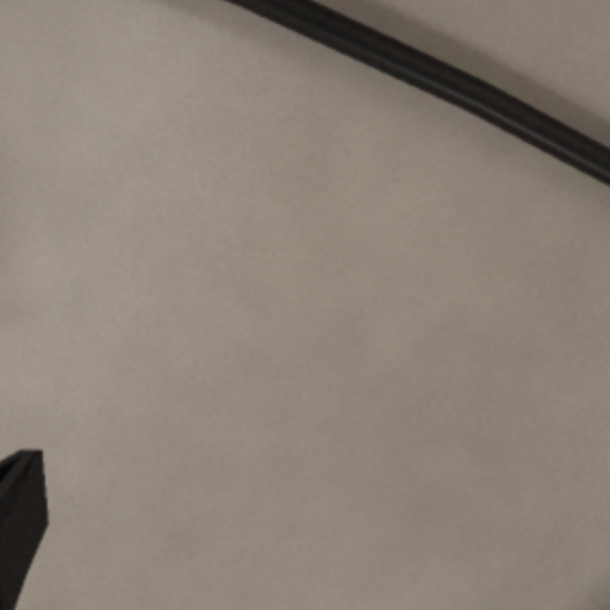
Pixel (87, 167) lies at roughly 6.3 inches from the camera.
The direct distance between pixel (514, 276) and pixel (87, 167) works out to 3.7 inches.
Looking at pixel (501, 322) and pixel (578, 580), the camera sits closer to pixel (501, 322).
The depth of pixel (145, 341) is 6.9 inches.
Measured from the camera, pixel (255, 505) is 7.6 inches away.
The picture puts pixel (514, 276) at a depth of 7.0 inches.
